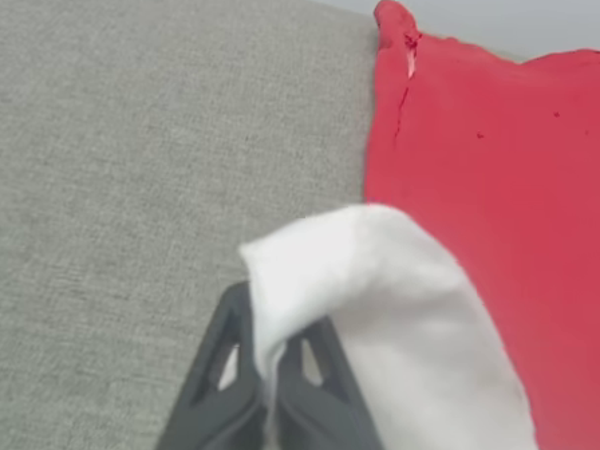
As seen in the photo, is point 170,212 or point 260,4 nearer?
point 170,212

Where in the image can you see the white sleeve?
(414, 393)

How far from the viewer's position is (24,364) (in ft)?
0.643

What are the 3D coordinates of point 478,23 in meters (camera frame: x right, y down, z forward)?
(0.166, -0.188, 0.616)

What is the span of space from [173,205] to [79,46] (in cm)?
12.3

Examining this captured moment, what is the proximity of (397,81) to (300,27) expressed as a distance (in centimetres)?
7.8

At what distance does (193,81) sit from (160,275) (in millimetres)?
129

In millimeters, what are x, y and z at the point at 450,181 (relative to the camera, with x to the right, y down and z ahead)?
(69, -20, 301)

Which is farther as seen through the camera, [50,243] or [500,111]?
[500,111]

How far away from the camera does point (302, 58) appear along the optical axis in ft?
1.200

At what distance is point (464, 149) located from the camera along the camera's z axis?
32.4cm

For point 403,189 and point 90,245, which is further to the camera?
point 403,189

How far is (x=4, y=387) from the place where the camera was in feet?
0.625

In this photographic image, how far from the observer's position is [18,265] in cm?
22.0

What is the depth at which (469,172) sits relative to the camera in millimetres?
311

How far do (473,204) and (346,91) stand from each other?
9.6 cm

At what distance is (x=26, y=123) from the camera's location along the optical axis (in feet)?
0.893

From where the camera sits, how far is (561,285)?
0.264 meters
